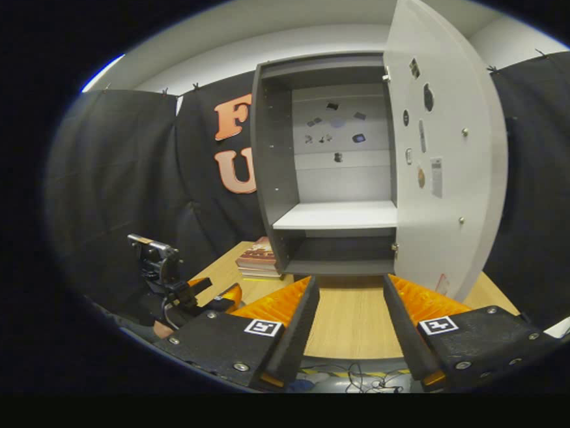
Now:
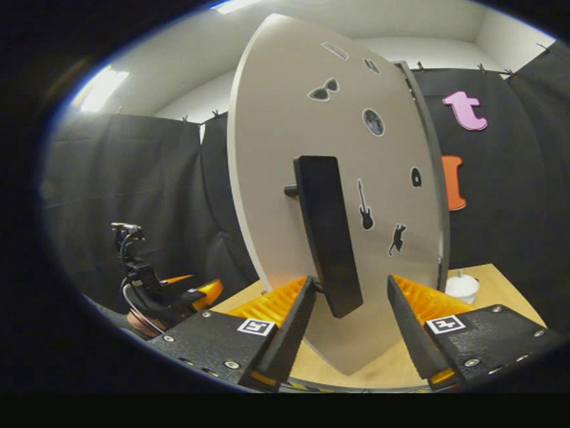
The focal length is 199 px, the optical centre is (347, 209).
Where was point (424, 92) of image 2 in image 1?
hidden
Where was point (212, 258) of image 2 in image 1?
[182, 229]
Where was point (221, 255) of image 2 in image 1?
[191, 226]
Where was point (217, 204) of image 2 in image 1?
[189, 173]
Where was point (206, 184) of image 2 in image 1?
[179, 154]
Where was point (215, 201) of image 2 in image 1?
[187, 171]
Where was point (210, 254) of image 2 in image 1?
[180, 225]
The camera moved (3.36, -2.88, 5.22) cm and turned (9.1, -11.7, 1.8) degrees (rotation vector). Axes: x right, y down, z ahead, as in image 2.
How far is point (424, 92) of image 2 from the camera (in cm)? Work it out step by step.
Same point in image 1: hidden, so can't triangulate
Depth ≈ 76.5 cm
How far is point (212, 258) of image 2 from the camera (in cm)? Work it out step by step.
Same point in image 1: (182, 229)
Lens distortion: too large to triangulate
Depth ≈ 107.6 cm
